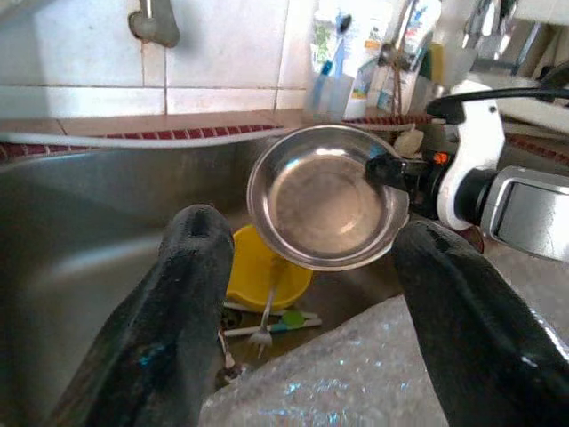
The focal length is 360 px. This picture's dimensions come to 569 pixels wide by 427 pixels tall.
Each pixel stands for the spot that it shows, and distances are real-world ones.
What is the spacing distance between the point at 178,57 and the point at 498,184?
0.418 meters

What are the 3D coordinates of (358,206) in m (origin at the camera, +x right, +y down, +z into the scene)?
(0.073, -0.007, 0.380)

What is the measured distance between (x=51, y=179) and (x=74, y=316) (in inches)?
5.65

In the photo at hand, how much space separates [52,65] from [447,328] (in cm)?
47.3

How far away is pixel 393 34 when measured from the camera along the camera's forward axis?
63.6 centimetres

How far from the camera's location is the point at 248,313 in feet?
1.359

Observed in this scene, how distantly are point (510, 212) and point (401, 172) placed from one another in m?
0.097

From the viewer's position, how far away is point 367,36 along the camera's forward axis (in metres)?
0.575

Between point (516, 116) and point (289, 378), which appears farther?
point (516, 116)

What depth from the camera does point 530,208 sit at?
0.777 feet

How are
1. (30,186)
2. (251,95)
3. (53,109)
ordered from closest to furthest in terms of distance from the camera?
(30,186) < (53,109) < (251,95)

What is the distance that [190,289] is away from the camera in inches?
2.63

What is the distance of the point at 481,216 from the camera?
0.860 feet

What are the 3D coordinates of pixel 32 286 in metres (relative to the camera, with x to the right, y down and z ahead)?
(-0.259, 0.073, 0.357)

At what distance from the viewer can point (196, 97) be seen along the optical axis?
52.0cm

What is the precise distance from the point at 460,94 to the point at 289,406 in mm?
237

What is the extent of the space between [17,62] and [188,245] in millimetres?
427

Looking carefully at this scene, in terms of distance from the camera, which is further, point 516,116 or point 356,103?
point 516,116

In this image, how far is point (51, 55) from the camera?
38.8 cm

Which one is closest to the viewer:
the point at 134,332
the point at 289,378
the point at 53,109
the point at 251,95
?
the point at 134,332

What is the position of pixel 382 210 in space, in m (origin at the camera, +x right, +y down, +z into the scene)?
(0.096, -0.003, 0.370)

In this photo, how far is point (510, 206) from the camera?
24.6 cm

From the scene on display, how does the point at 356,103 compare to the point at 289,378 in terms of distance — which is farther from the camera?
the point at 356,103
